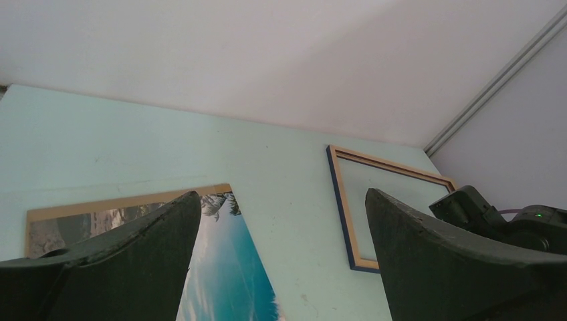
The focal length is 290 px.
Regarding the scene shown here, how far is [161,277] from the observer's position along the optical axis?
104 millimetres

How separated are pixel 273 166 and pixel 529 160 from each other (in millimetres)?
682

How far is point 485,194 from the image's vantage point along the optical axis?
2.767 ft

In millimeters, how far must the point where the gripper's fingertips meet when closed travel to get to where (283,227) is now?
413

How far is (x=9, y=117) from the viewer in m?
0.484

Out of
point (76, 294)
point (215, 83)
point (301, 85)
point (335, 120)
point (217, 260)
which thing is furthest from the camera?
point (335, 120)

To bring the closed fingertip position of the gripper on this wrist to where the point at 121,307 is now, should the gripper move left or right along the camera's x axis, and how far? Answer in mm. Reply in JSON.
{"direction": "left", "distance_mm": 44}

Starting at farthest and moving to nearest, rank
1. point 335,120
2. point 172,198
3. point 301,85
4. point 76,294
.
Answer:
point 335,120 → point 301,85 → point 172,198 → point 76,294

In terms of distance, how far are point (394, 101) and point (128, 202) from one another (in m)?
0.691

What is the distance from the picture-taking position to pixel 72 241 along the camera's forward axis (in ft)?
1.291

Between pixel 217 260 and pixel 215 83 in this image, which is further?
pixel 215 83

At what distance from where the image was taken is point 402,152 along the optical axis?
0.925 metres

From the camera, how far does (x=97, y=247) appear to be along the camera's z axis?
0.073m

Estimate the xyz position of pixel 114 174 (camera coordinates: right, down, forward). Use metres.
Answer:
(-0.292, 0.021, 0.487)

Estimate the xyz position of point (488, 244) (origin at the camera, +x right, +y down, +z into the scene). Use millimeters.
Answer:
(56, 23, 78)

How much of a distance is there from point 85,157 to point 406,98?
0.772 meters

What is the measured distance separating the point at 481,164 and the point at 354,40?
0.567m

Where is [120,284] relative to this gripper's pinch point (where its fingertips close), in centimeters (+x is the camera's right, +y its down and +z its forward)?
(-4.4, 1.6, -7.1)

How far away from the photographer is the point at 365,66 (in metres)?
0.689

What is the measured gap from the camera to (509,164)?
31.23 inches

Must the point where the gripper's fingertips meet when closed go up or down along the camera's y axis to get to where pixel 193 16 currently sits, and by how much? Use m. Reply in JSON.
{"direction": "up", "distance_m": 0.282}

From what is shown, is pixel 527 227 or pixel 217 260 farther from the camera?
pixel 217 260

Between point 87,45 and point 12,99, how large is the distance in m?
0.164

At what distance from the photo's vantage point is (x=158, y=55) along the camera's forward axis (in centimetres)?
55.6

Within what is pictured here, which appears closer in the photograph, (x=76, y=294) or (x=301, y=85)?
(x=76, y=294)

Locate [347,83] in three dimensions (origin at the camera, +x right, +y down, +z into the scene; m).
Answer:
(0.156, -0.195, 0.715)

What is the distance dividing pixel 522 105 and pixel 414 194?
1.244 feet
